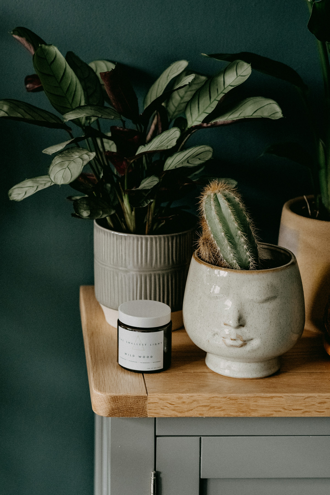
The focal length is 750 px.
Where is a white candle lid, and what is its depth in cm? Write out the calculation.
Position in the image: (144, 314)
Edge pixels: (118, 313), (170, 314)
Span in pixels = √((170 − 118)² + (314 − 313)²) = 52 px
Physical span ≈ 6.4 cm
Distance = focal length × physical span / span in pixels = 750 × 6.4 / 52 = 92.3 cm
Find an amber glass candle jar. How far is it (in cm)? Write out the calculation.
Position in the image: (144, 336)
Edge pixels: (143, 300), (145, 372)
Span in pixels = √((145 − 143)² + (372 − 300)²) = 72 px
Physical span ≈ 8.9 cm
Distance = focal length × physical span / span in pixels = 750 × 8.9 / 72 = 92.7 cm
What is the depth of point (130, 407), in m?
0.879
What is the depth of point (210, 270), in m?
0.905
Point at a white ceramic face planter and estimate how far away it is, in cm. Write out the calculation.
Position in the image: (245, 314)
Edge pixels: (201, 348), (298, 270)
Span in pixels = √((298 − 201)² + (348 − 270)²) = 124 px
Physical span ≈ 14.9 cm
Distance = focal length × physical span / span in pixels = 750 × 14.9 / 124 = 90.1 cm
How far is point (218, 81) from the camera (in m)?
0.960
